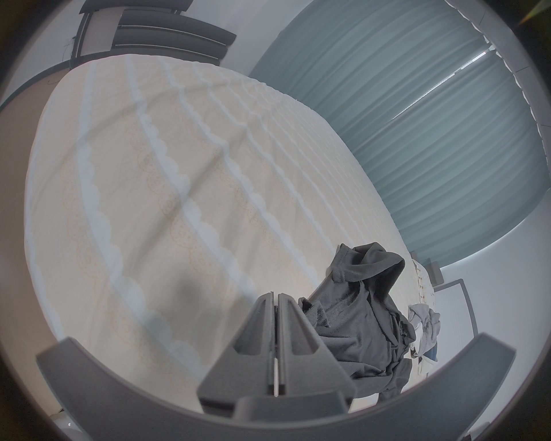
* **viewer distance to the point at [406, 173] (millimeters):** 1081
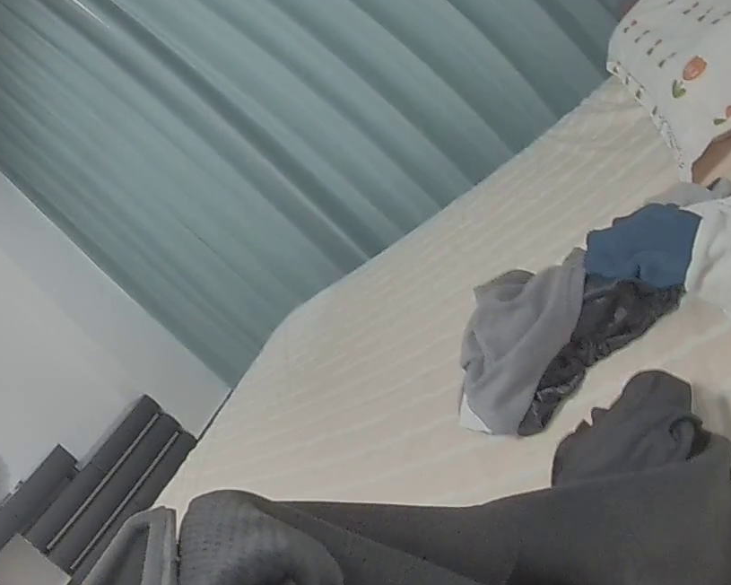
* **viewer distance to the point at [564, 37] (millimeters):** 1444
